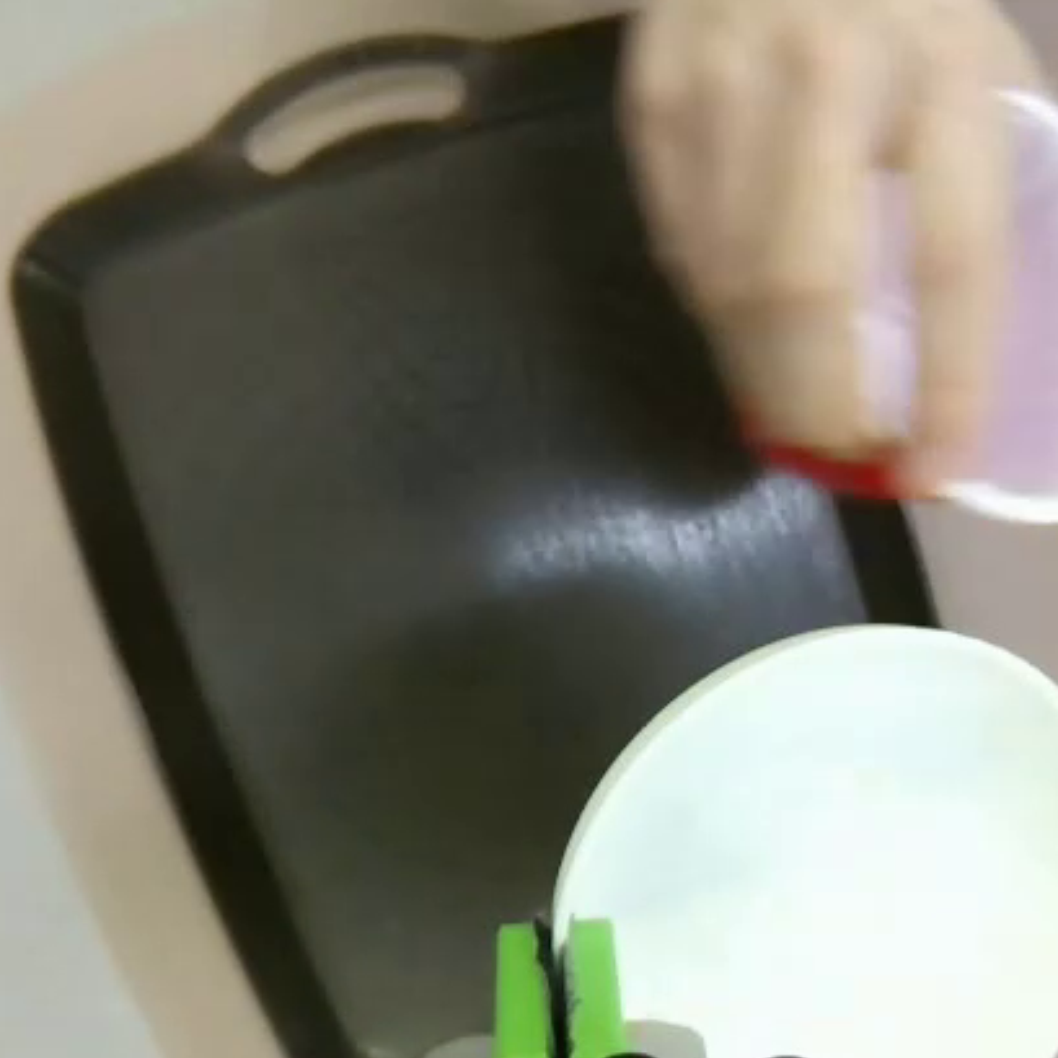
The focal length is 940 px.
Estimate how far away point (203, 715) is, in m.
0.334
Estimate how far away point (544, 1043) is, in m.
0.108
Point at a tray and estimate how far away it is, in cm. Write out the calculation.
Location: (422, 510)
Edge pixels: (137, 694), (706, 365)
Span in the image = √((706 − 137)² + (694 − 365)²) = 657 px
Physical span ≈ 23.7 cm
Depth = focal length × physical span / span in the image = 940 × 23.7 / 657 = 33.9 cm
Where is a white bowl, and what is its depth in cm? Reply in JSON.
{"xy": [852, 854], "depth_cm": 15.6}
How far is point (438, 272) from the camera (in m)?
0.323
